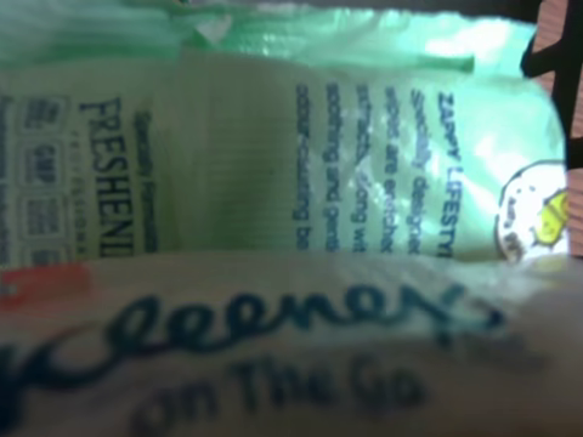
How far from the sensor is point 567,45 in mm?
127

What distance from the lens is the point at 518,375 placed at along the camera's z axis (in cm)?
5.6

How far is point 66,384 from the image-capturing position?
0.054 m

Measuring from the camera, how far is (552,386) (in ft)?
0.180

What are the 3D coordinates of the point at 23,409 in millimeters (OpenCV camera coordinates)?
(-34, 24, 51)

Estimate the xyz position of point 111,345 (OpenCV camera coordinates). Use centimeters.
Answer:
(-2.6, 1.9, 5.9)

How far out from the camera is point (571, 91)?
4.81 inches

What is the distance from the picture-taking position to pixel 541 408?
0.175ft

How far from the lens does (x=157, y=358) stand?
5.7 centimetres

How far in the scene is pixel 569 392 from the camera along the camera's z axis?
54 mm

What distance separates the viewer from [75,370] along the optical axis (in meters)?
0.055

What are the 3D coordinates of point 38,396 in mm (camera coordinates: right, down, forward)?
(-33, 23, 53)
